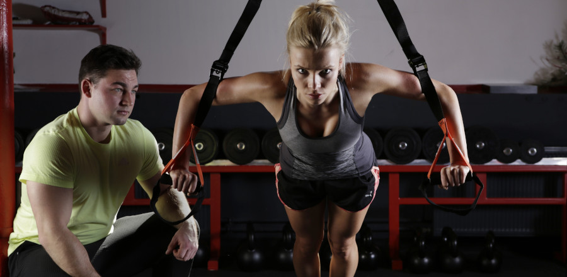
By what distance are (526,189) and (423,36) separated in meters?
1.48

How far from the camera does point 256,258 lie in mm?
3512

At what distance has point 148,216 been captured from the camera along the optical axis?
2.27 metres

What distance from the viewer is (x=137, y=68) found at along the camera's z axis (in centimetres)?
200

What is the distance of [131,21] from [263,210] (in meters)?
1.92

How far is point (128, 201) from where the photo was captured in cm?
355

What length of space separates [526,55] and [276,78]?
3346 mm

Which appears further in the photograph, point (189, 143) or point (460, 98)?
point (460, 98)

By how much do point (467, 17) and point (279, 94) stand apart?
3.11 m

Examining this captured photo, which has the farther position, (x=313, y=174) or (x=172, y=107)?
(x=172, y=107)

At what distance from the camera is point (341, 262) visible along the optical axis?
2.18 m

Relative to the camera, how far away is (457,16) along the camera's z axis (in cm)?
439

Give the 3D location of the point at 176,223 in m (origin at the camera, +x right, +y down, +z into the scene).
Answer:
(-0.35, 0.27, 1.68)

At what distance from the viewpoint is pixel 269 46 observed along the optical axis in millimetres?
4395

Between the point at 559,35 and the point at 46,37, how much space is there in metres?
4.32

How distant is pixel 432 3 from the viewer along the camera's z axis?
14.4 ft

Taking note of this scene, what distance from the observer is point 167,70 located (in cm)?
442

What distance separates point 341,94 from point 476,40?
3034 millimetres

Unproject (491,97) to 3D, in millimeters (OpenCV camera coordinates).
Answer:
(1563, -310, 3918)

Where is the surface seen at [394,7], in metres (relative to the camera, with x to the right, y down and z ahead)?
(0.36, -0.42, 1.67)

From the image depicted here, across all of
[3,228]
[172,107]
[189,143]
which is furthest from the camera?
[172,107]

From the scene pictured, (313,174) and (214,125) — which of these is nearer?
(313,174)

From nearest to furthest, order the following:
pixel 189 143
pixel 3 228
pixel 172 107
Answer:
pixel 189 143 → pixel 3 228 → pixel 172 107
